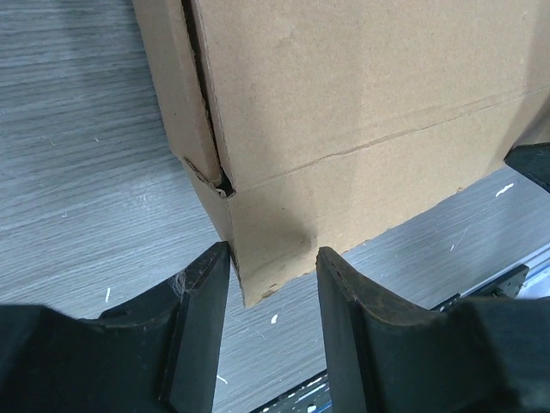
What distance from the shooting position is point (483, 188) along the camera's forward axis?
360 millimetres

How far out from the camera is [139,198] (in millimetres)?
183

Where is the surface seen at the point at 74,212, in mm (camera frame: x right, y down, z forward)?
(-102, 2, 169)

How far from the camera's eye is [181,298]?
8.4 cm

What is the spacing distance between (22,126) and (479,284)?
0.54 metres

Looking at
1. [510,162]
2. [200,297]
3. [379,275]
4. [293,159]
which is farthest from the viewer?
[379,275]

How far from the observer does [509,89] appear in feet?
0.58

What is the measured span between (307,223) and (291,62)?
0.06 metres

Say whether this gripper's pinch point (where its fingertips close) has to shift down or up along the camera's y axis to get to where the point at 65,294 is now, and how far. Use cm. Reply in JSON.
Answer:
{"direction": "down", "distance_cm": 3.2}

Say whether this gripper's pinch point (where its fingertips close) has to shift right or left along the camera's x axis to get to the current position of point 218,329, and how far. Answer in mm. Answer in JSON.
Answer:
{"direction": "left", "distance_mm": 18}

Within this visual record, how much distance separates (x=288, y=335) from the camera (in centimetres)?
30.6

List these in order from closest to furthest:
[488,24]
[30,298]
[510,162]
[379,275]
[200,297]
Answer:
[200,297] < [488,24] < [30,298] < [510,162] < [379,275]

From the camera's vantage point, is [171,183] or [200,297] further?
[171,183]

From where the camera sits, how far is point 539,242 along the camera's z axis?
525 millimetres

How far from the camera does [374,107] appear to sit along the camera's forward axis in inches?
5.10

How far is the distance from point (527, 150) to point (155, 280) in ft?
0.81

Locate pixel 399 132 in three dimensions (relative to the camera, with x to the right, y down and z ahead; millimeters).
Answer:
(53, -32, 143)

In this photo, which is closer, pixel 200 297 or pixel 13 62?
pixel 200 297

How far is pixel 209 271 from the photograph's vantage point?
0.352 ft

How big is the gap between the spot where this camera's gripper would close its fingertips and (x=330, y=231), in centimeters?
2.8

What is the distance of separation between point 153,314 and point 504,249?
528mm

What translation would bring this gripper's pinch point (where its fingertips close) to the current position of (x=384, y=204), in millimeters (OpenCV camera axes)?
(56, -19, 15)

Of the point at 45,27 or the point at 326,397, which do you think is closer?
the point at 45,27

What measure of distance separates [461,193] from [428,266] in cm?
9.0

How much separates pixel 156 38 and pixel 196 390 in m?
0.12

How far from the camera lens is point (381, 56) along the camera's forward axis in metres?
0.12

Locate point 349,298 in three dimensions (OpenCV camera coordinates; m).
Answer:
(0.019, 0.023, 0.086)
